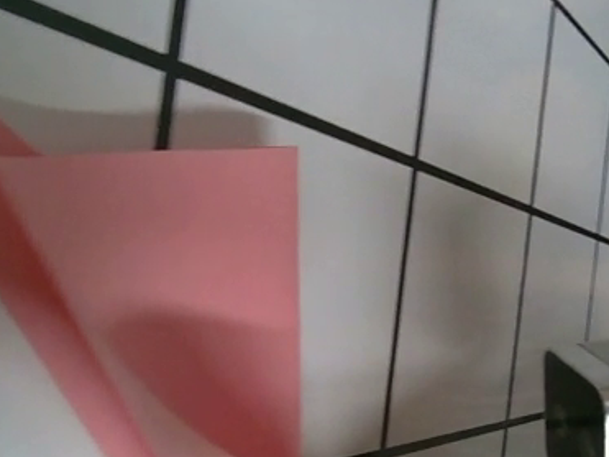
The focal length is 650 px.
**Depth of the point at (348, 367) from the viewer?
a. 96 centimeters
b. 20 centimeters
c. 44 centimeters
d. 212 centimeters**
b

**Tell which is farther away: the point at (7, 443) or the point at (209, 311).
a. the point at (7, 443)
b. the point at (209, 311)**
b

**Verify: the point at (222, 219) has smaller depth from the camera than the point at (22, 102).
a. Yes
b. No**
b

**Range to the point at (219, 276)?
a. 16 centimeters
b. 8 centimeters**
a

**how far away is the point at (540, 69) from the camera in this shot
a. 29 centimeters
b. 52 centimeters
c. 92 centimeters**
a

